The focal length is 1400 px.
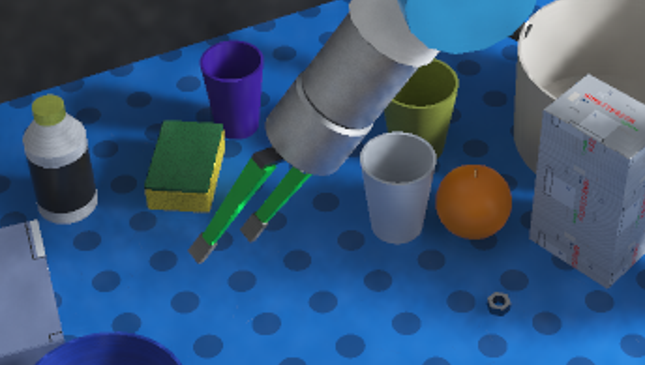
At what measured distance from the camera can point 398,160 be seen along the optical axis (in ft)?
4.437

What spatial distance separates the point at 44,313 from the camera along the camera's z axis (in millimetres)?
1276

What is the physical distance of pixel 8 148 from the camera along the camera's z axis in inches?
57.69

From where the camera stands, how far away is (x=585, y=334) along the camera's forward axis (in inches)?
50.19

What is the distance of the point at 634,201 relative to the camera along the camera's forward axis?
49.12 inches

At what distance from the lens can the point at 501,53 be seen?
155.5cm

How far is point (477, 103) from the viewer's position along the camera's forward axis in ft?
4.911

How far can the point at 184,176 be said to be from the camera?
138.1 centimetres

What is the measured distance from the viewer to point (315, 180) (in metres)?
1.421

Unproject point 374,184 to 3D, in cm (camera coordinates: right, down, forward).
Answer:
(4.8, 0.2, 129.8)
